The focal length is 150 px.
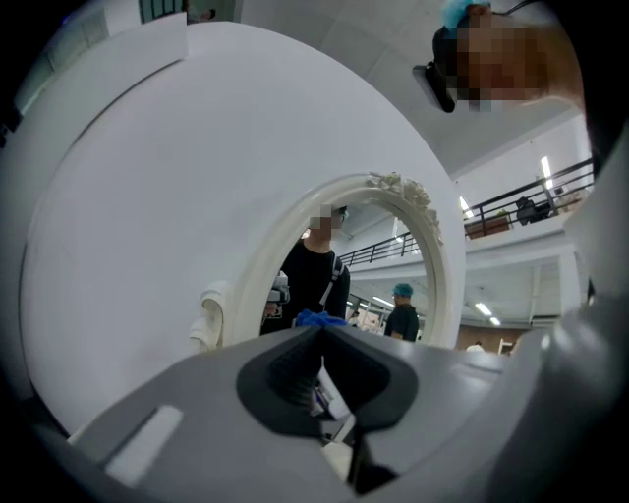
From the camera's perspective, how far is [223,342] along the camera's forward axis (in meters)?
0.17

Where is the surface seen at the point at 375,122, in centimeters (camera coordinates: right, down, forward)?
(22.8, -52.1, 45.9)

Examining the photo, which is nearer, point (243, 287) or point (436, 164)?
point (243, 287)

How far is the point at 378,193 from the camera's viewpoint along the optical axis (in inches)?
12.57

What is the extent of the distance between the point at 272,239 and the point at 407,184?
0.36 m

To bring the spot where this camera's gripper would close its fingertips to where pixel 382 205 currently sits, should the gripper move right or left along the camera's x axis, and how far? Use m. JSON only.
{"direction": "right", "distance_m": 0.164}

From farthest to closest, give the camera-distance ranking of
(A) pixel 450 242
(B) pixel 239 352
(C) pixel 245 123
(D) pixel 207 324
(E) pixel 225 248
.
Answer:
(A) pixel 450 242, (C) pixel 245 123, (E) pixel 225 248, (D) pixel 207 324, (B) pixel 239 352

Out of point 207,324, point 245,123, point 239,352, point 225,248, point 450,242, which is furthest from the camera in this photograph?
point 450,242

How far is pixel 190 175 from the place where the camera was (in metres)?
0.21

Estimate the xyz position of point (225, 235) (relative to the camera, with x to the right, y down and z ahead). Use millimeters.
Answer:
(-151, -28, 217)

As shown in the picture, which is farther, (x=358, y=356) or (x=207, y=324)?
(x=207, y=324)

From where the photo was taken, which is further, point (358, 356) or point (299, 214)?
point (299, 214)

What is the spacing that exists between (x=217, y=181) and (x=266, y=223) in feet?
0.42

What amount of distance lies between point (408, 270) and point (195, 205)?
3496mm

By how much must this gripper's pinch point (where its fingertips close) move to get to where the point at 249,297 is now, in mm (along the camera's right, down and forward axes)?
(-106, 10, 83)

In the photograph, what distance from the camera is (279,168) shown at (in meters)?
0.27

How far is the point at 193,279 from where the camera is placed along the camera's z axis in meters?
0.19

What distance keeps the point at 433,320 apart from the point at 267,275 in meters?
0.47

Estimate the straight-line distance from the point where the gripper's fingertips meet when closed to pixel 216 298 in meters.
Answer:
0.16

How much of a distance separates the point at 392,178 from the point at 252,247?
34.4 cm

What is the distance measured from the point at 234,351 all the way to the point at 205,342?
163mm

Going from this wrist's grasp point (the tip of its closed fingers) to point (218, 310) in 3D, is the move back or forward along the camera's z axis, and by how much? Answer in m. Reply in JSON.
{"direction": "forward", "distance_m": 0.061}

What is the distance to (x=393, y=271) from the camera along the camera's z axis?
3289mm

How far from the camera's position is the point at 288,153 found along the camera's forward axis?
0.932ft

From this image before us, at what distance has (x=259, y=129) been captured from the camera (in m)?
0.27

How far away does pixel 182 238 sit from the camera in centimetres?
19.1

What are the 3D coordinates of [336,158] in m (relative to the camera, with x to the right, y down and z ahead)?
(0.043, -0.229, 0.326)
